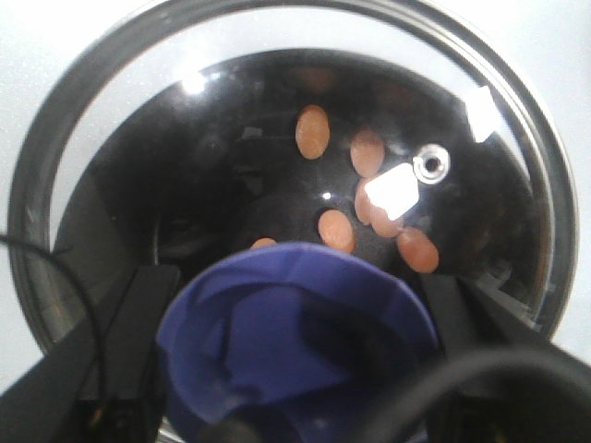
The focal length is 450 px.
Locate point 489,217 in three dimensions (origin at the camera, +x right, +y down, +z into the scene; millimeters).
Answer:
(62, 5, 146)

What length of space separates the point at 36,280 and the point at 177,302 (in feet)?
0.287

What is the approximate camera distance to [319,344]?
0.088 m

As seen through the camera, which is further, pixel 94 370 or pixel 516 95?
pixel 516 95

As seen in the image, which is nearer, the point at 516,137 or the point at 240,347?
the point at 240,347

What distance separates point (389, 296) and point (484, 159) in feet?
0.265

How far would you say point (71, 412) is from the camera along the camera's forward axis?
6.4 centimetres

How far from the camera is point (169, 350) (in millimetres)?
84

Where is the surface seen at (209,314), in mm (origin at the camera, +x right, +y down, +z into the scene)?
(-16, 21, 85)

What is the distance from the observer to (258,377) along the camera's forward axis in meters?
0.088

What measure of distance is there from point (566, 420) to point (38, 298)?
15.6 cm

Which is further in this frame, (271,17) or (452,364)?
(271,17)

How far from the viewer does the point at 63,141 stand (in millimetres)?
131

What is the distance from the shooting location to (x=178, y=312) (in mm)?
84

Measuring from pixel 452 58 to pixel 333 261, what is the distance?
89mm

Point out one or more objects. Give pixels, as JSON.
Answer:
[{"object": "ham", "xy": [312, 131]}]

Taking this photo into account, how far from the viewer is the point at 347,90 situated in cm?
15.0

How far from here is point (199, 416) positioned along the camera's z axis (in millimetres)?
80
